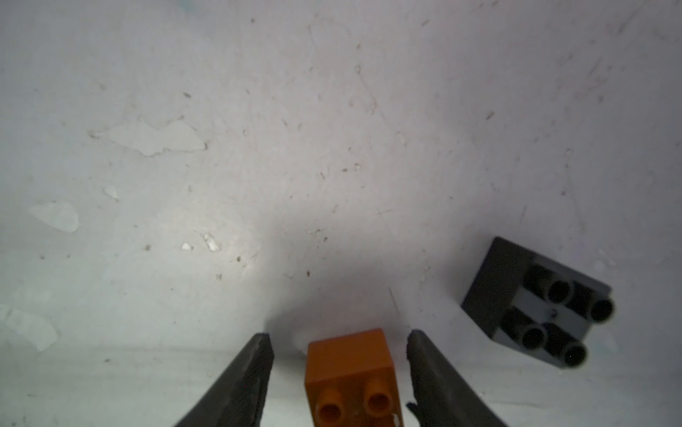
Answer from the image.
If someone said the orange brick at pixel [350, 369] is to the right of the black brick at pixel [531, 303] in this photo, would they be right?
no
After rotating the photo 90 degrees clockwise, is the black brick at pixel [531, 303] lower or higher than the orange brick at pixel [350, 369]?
lower
